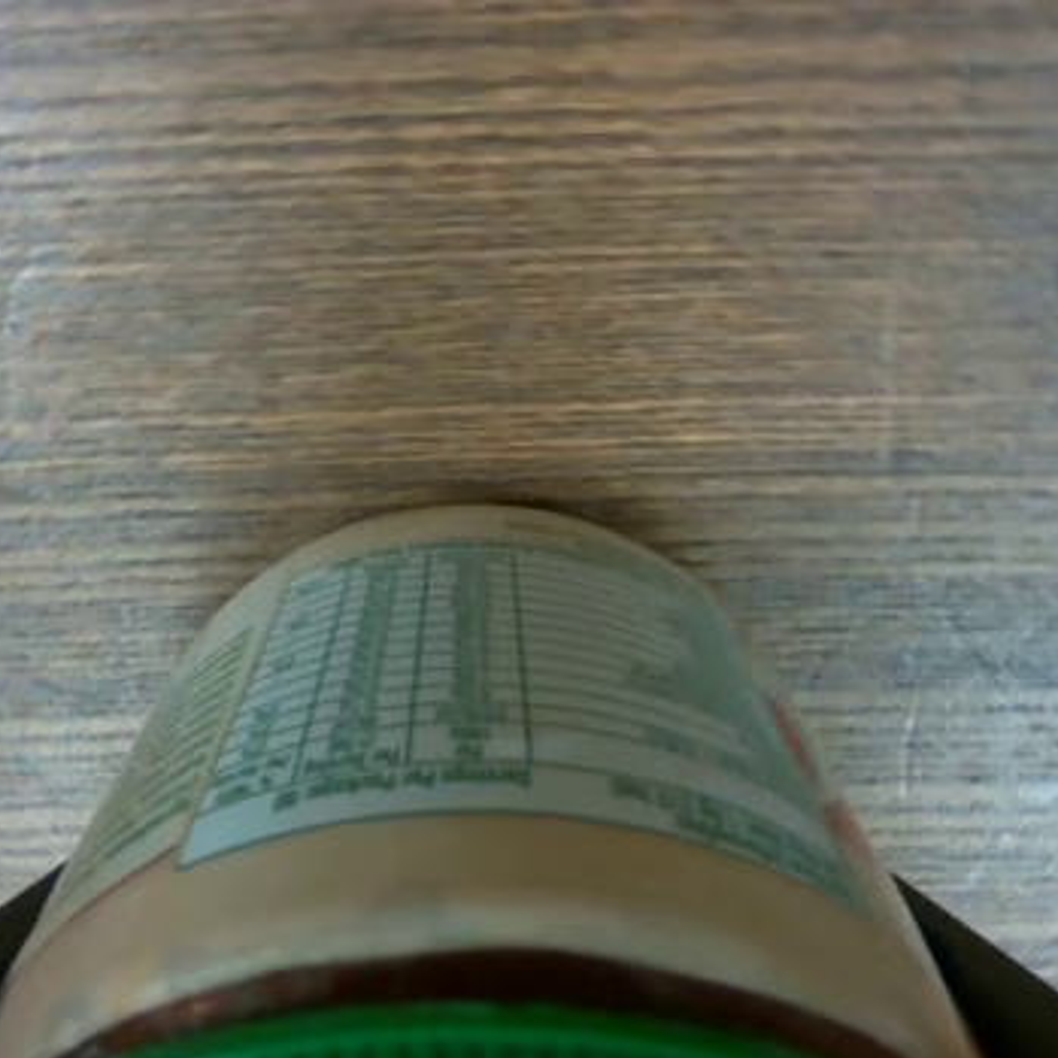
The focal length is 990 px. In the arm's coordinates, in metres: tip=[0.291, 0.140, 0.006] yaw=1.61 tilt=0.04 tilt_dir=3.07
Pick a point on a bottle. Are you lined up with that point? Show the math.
Bottle: pixel (474, 862)
Where the gripper would land: (473, 784)
Gap right in the image ≈ 0.000 m
Gap up in the image ≈ 0.029 m (measured in the arm's xy plane; from this camera angle, the point appears below the landing spot)
Image right, in the arm's axes = (cos(yaw), sin(yaw)) = (cos(1.61), sin(1.61)) = (-0.039, 0.999)
Image up, in the arm's axes = (-sin(yaw), cos(yaw)) = (-0.999, -0.039)
Move = gap right × image right + gap up × image up = 0.000 × (-0.039, 0.999) + 0.029 × (-0.999, -0.039) = (-0.029, -0.001) m
New position = tip + move = (0.291, 0.140) + (-0.029, -0.001) = (0.262, 0.139) m
Length of the move = √((-0.029)² + (-0.001)²) = 0.029 m
Lined up (within 0.02 m)? 0.029 ≥ 0.02, so no
